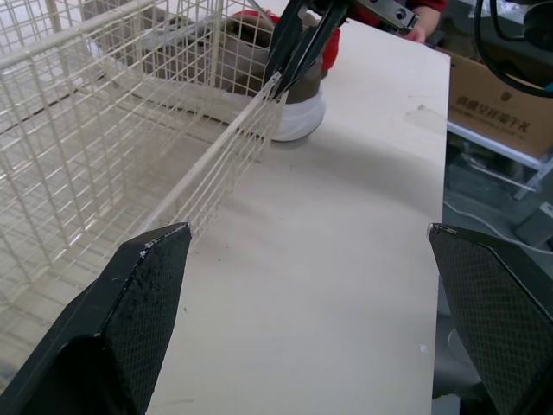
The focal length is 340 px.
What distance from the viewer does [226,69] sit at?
0.29 metres

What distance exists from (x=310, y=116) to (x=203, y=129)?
10.7 cm

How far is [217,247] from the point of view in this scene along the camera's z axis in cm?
24.4

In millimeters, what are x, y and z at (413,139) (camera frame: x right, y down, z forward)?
(163, -84, 405)

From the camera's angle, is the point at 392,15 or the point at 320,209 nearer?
the point at 392,15

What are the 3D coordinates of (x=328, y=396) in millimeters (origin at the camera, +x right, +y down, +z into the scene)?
(30, 107, 195)

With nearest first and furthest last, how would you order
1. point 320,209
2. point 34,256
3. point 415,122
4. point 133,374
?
1. point 133,374
2. point 34,256
3. point 320,209
4. point 415,122

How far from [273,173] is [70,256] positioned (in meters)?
0.17

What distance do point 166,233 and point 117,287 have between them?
24mm

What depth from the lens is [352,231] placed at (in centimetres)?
28.4

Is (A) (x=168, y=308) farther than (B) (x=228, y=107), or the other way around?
(B) (x=228, y=107)

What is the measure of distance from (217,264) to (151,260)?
165 mm

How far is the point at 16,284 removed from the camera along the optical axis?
0.20m

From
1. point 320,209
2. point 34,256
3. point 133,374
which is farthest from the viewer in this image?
point 320,209

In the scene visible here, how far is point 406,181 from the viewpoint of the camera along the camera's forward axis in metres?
0.35

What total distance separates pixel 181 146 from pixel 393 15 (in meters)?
0.19

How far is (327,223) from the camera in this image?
0.929 ft

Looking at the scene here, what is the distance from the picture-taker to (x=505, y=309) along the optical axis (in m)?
0.07

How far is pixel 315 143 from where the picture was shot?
35.2cm

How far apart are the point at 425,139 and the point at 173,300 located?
1.322ft

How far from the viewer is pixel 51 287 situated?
0.657 feet

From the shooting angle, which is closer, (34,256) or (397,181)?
(34,256)

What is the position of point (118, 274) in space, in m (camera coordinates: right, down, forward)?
(-0.031, 0.013, 0.066)
